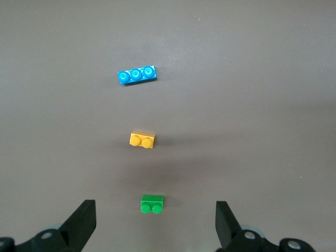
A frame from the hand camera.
(1) Report fingertip-to-yellow block at (x=142, y=138) range. Give it in centimetres.
Solution: Approx. 38.8 centimeters
(2) How far in front of the tool tip does the green brick at (x=152, y=204) sit along the tool axis, ignoring sideways offset in centimetres?
Solution: Approx. 40.0 centimeters
(3) How much should the hand move in the plane normal to the approach direction to point right at the blue brick at (x=137, y=75) in centimetres?
Solution: Left: 7.1 centimeters, then up: 16.4 centimeters
(4) How far to the side of the end effector does the green brick at (x=152, y=204) lie in centimetres?
Solution: Left: 4.1 centimeters
(5) How far must you still advance to be level with the blue brick at (x=137, y=75) in centimetres?
Solution: Approx. 35.9 centimeters
